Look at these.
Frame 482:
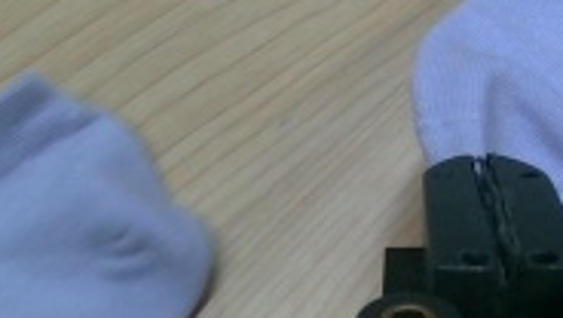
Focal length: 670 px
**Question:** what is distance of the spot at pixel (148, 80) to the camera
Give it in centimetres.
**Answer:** 18.6 centimetres.

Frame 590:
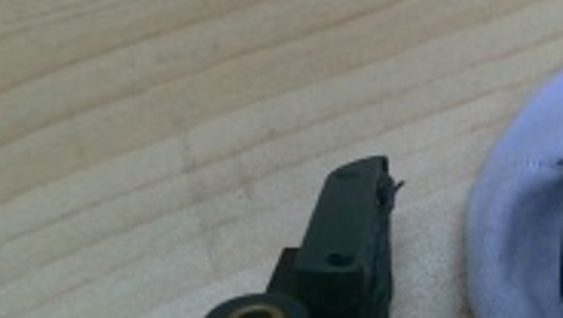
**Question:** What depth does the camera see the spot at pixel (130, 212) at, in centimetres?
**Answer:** 12.8 centimetres.

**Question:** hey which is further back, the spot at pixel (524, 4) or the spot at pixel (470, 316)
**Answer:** The spot at pixel (524, 4).

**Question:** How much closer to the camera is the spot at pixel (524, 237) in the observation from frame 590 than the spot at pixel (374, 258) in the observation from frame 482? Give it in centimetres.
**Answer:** 7.0 centimetres.

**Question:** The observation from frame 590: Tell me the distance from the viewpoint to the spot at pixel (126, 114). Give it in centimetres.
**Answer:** 13.6 centimetres.

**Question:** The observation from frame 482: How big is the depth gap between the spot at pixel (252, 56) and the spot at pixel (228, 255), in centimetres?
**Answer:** 2.4 centimetres.

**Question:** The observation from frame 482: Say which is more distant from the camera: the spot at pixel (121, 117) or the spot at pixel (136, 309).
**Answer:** The spot at pixel (121, 117).

